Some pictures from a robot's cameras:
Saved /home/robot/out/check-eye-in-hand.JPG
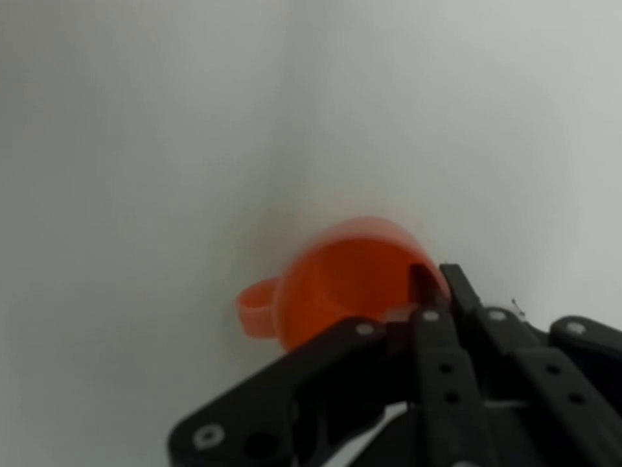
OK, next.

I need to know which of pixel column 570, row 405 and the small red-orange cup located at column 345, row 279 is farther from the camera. The small red-orange cup located at column 345, row 279
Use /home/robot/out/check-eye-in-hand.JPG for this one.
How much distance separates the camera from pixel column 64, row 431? 23.0 cm
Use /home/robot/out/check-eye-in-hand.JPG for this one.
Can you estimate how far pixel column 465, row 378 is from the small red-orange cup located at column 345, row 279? 9.1 cm
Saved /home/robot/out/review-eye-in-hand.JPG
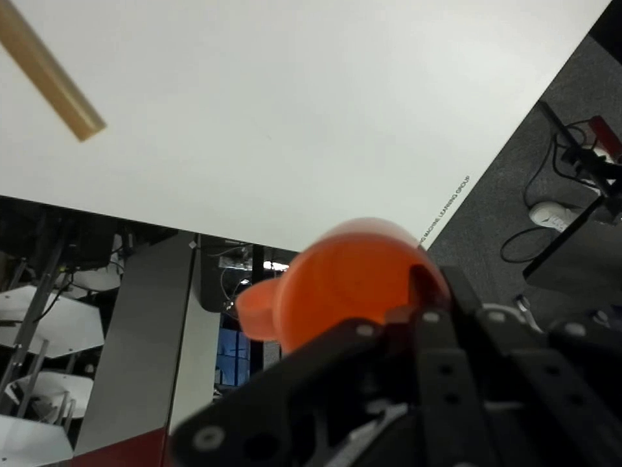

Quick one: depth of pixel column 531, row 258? 183.1 cm
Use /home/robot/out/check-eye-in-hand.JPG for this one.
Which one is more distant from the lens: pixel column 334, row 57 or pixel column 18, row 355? Pixel column 18, row 355
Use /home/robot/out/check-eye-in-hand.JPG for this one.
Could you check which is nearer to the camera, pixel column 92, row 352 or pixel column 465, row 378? Pixel column 465, row 378
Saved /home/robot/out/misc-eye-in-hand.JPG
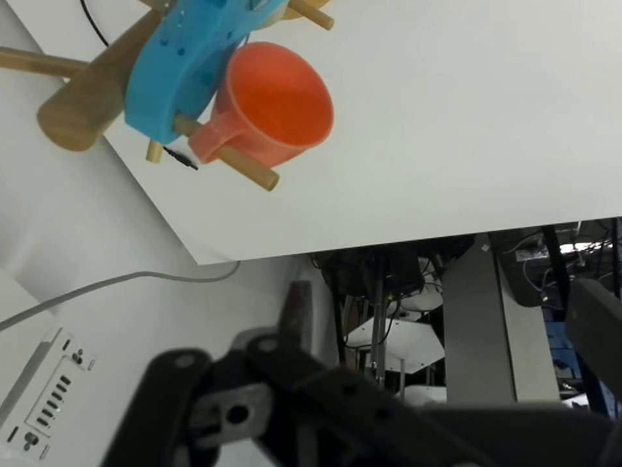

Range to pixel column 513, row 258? 114.1 cm
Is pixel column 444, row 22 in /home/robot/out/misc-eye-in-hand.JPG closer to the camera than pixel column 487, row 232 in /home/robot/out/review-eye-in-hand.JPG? Yes
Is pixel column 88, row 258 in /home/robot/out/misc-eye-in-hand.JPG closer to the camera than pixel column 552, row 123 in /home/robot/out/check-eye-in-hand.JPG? No
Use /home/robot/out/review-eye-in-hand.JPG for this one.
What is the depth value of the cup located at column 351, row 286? 16.5 cm
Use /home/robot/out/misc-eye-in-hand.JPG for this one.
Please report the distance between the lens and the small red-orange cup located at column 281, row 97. 24.0 cm
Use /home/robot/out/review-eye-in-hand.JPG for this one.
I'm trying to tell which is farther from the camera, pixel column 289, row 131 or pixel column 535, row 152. Pixel column 535, row 152
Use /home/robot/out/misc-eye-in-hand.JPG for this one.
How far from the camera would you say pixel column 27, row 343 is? 45.9 cm
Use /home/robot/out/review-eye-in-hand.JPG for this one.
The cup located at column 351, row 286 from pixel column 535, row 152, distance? 150.9 cm
